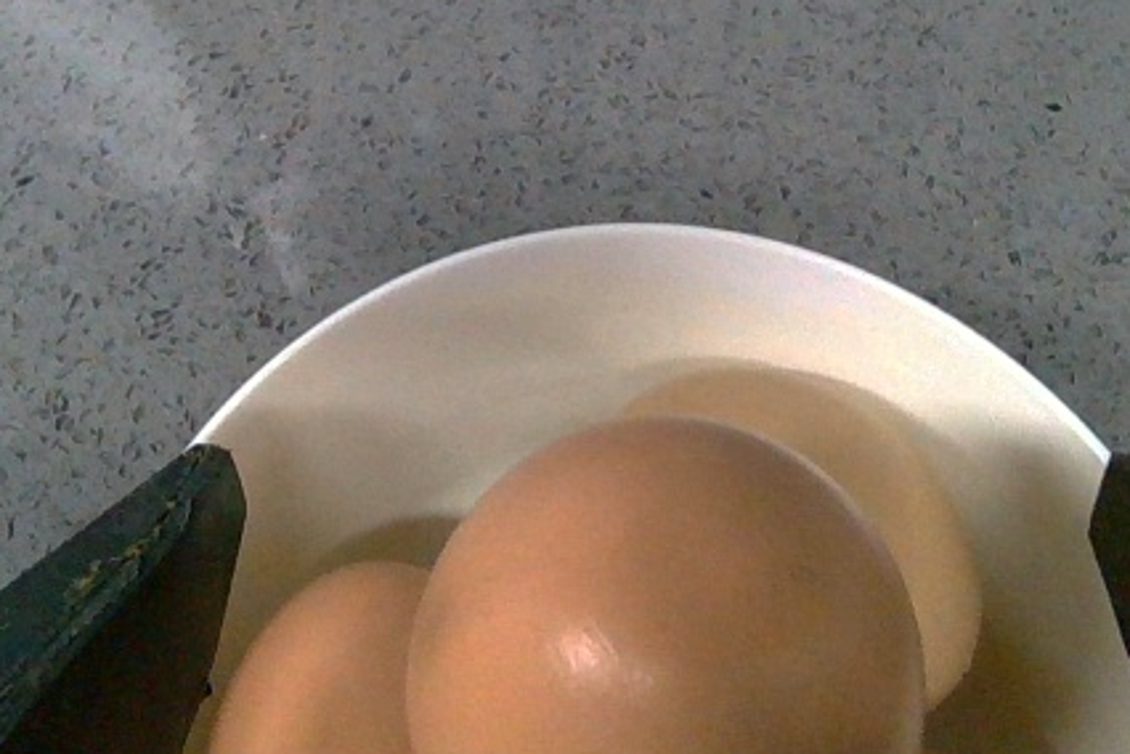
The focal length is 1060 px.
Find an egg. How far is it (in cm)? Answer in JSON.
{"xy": [661, 667], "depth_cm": 7.8}
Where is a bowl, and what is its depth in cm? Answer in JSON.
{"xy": [367, 436], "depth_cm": 13.2}
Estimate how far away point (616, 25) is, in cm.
22.7
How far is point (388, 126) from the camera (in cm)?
21.1
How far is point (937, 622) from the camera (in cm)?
11.5
